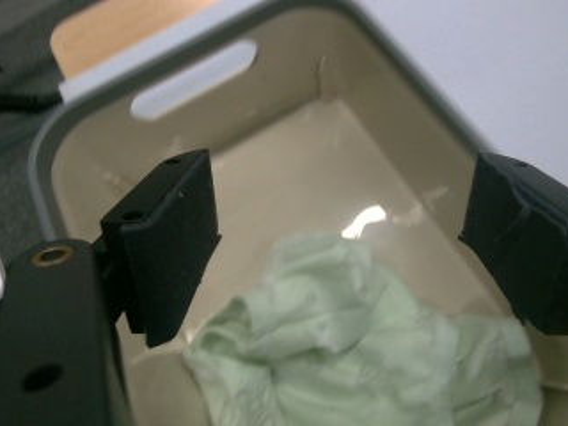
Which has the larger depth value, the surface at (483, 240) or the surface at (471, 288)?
surface at (471, 288)
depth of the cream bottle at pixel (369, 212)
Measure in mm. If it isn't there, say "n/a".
n/a
